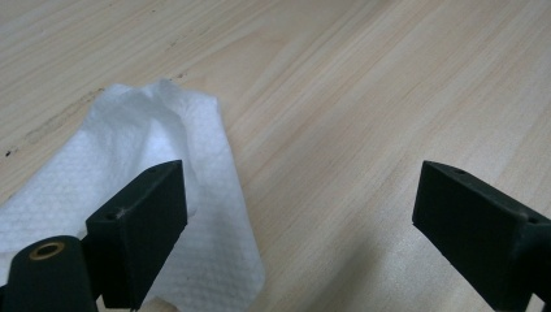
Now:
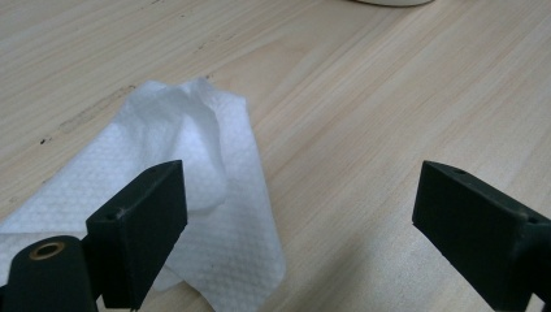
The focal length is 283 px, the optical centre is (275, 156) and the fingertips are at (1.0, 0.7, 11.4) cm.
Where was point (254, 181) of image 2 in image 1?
[228, 187]
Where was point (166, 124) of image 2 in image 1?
[134, 129]
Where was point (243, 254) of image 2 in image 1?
[220, 264]
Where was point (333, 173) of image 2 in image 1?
[315, 172]
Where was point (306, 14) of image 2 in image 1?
[283, 3]
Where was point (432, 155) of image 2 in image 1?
[419, 147]
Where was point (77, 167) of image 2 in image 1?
[42, 180]
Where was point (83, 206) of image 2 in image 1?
[51, 221]
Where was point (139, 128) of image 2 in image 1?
[107, 134]
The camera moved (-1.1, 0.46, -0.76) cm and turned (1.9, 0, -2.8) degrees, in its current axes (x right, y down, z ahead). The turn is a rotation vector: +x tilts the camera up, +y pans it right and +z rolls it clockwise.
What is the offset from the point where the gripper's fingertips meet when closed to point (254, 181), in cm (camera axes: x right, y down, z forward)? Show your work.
Same point in image 1: (228, 187)
Lens distortion: small
With the camera's turn undone = (228, 187) rotated by (-1.9, 0, 2.8) degrees = (226, 194)
Shift in x = 226 - 254 = -28 px
Pixels from centre = 226 - 275 = -49 px
Depth = (focal length × move right - pixels from centre × move ahead) / shift = (283 × (-1.1) - (-49) × (-0.76)) / (-28) = (-311.3 - 37.24) / (-28) = -348.54 / (-28) = 12.4 cm
Right of the camera = (x - centre x) × depth / focal length = (254 - 275) × 12.4 / 283 = -0.9 cm
Down from the camera = (y - centre y) × depth / focal length = (181 - 156) × 12.4 / 283 = 1.1 cm
Offset = (right, down, depth) - fingertips = (-0.9, 1.1, 12.4) - (1.0, 0.7, 11.4) = (-1.9, 0.4, 1.0) cm
Between the fingers? maybe
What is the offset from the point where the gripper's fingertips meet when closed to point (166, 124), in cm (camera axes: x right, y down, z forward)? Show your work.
Same point in image 1: (134, 129)
Lens distortion: small
With the camera's turn undone = (134, 129) rotated by (-1.9, 0, 2.8) degrees = (136, 132)
Shift in x = 136 - 166 = -30 px
Pixels from centre = 136 - 275 = -139 px
Depth = (focal length × move right - pixels from centre × move ahead) / shift = (283 × (-1.1) - (-139) × (-0.76)) / (-30) = (-311.3 - 105.64) / (-30) = -416.94 / (-30) = 13.9 cm
Right of the camera = (x - centre x) × depth / focal length = (166 - 275) × 13.9 / 283 = -5.4 cm
Down from the camera = (y - centre y) × depth / focal length = (124 - 156) × 13.9 / 283 = -1.6 cm
Offset = (right, down, depth) - fingertips = (-5.4, -1.6, 13.9) - (1.0, 0.7, 11.4) = (-6.4, -2.3, 2.5) cm
Between the fingers? no
